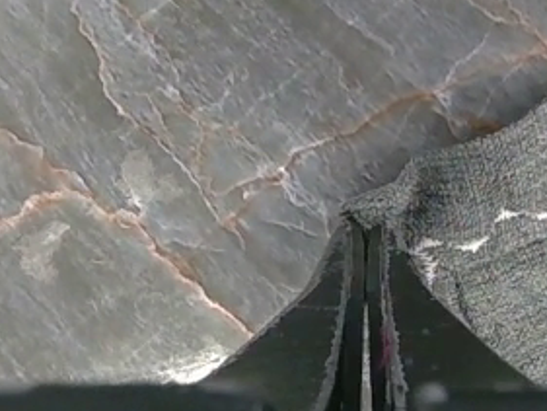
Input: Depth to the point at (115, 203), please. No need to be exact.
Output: 16 cm
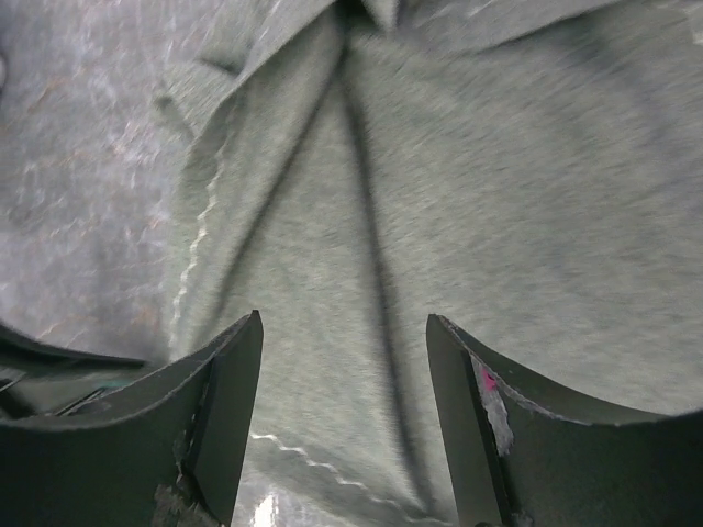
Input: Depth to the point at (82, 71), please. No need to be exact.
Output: 33 cm
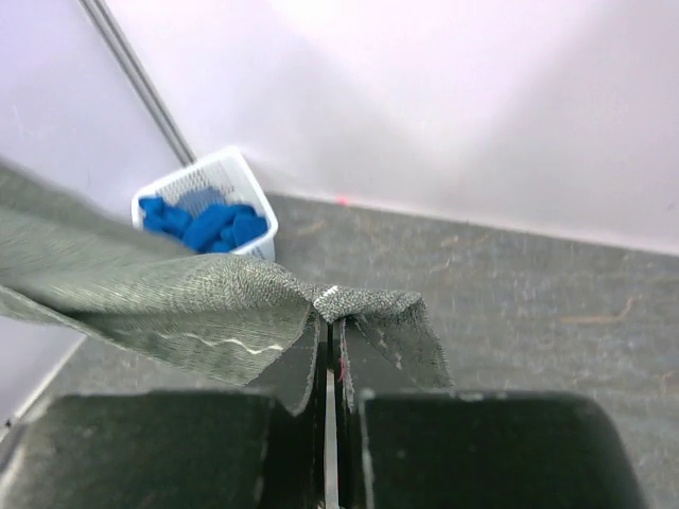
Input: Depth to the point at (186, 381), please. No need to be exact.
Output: 70 cm
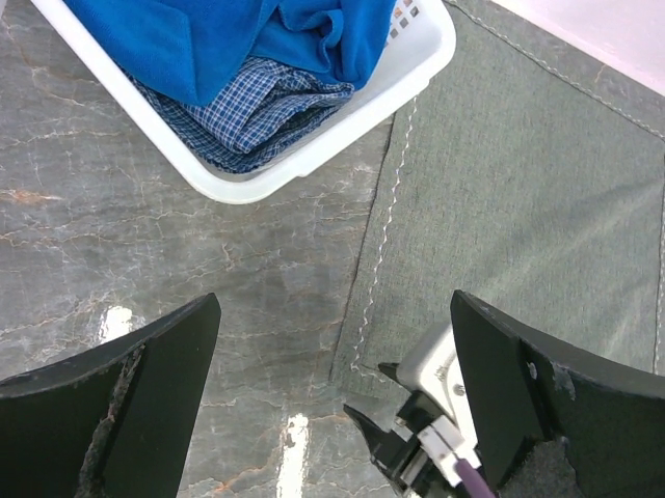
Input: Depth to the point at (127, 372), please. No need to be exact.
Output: 9 cm
